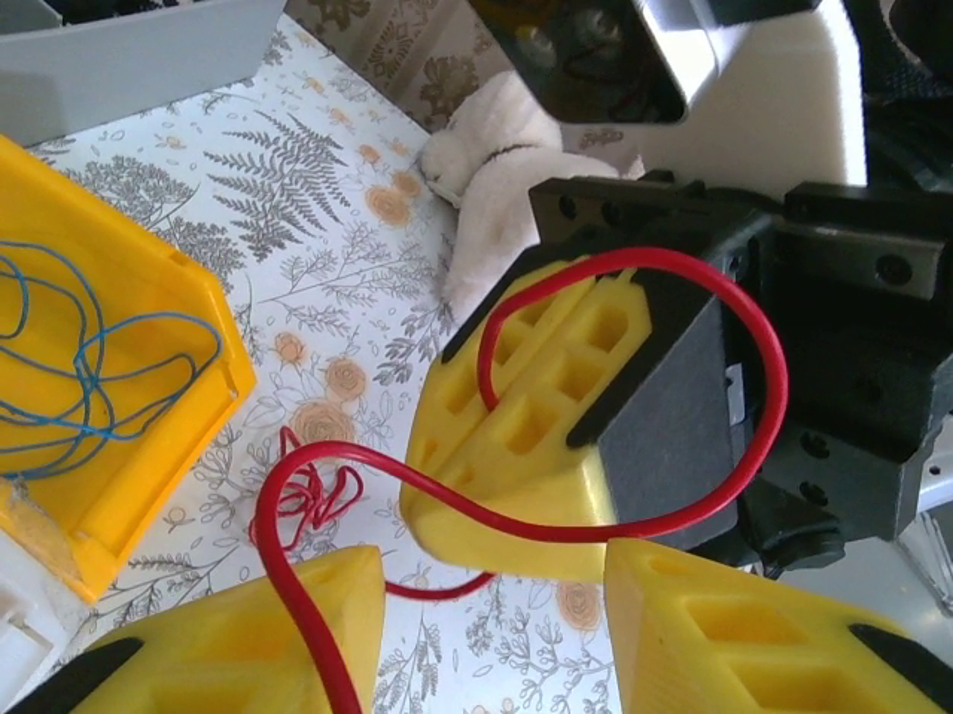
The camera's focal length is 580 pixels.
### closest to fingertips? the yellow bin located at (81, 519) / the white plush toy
yellow bin

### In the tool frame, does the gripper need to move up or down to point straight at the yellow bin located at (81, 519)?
down

